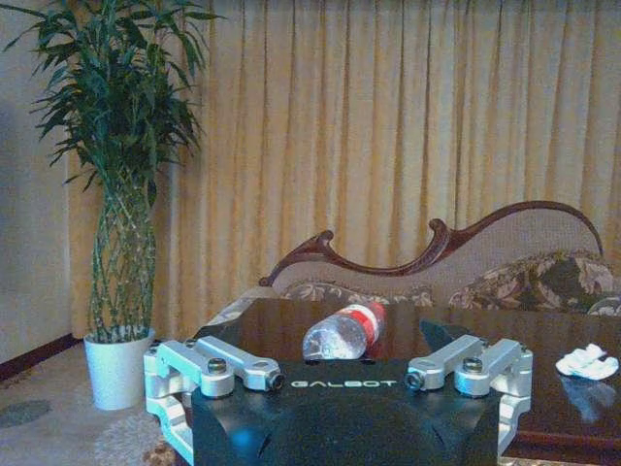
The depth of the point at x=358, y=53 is 2.421 m.
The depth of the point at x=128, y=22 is 1.897 m.
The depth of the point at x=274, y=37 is 2.459 m.
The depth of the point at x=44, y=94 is 2.288 m.
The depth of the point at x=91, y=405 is 1.901 m.
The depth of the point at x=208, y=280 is 2.586 m.
